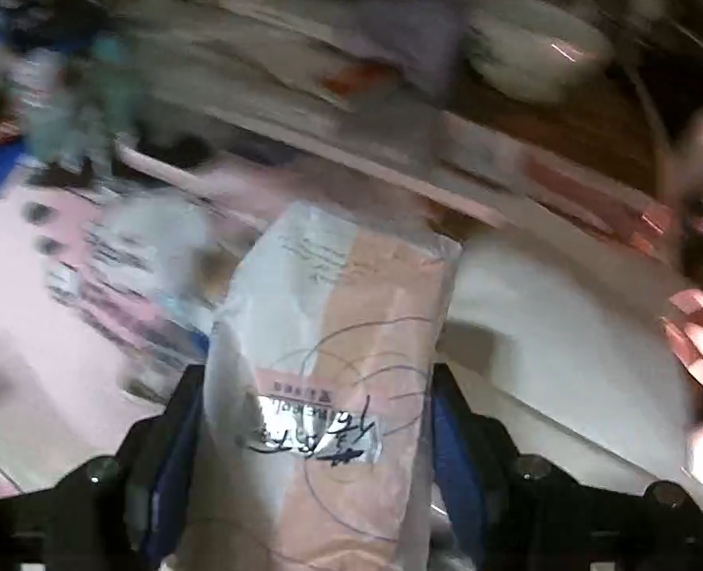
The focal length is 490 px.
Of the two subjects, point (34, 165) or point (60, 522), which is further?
point (34, 165)

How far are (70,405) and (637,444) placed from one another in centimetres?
31.9

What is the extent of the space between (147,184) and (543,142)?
0.325 meters

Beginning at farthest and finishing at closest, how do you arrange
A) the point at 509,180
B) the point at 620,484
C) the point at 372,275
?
the point at 509,180 → the point at 620,484 → the point at 372,275

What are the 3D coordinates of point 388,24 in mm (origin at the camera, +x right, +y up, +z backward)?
(32, 205, -345)

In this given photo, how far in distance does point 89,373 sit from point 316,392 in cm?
25.1

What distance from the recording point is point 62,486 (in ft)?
0.226

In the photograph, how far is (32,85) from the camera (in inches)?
12.88

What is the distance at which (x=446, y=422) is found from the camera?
0.326 feet

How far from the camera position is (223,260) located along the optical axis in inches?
14.60

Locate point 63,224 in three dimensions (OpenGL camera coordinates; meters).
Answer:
(-0.239, 0.048, -0.352)

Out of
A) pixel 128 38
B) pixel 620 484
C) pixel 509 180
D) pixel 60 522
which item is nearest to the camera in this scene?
pixel 60 522

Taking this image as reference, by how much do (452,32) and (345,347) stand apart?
31.0 cm

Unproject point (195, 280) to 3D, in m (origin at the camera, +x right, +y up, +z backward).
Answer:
(-0.117, 0.003, -0.353)

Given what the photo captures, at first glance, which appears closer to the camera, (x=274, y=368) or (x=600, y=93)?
(x=274, y=368)

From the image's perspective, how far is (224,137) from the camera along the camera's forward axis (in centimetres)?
40.2

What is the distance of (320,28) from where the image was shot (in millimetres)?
345

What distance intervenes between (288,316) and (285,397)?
2.1cm

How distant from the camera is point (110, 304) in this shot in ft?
1.061

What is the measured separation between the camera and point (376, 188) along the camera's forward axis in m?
0.401

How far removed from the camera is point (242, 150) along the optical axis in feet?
1.318

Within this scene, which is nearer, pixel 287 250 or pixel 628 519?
pixel 628 519

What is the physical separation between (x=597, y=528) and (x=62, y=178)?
0.455 meters
